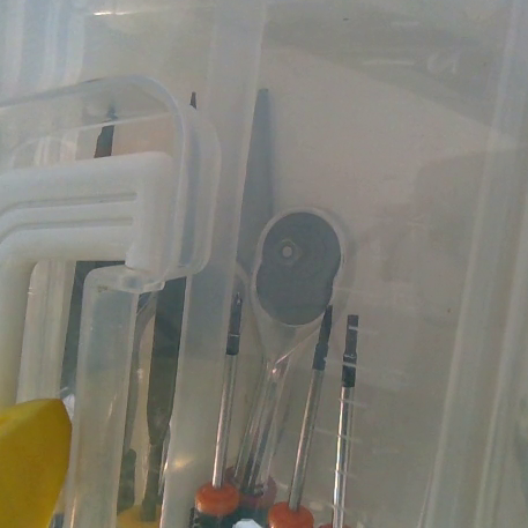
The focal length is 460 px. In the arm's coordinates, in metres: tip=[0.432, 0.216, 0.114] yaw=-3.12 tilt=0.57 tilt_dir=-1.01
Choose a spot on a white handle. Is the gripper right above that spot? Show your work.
White handle: pixel (65, 205)
Going straight down, the gripper lands at: (369, 344)
Gap right in the image ~ -0.040 m
Gap up in the image ~ 0.045 m
Image right, in the arm's axes = (cos(yaw), sin(yaw)) = (cos(-3.12), sin(-3.12)) = (-1.000, -0.022)
Image up, in the arm's axes = (-sin(yaw), cos(yaw)) = (0.022, -1.000)
Move = gap right * image right + gap up * image up = -0.040 * (-1.000, -0.022) + 0.045 * (0.022, -1.000) = (0.041, -0.044) m
Target = tip + move = (0.432, 0.216) + (0.041, -0.044) = (0.473, 0.172) m
Distance to move = sqrt(0.041**2 + (-0.044)**2) = 0.060 m
Lined up (within 0.02 m)? 0.060 >= 0.02, so no
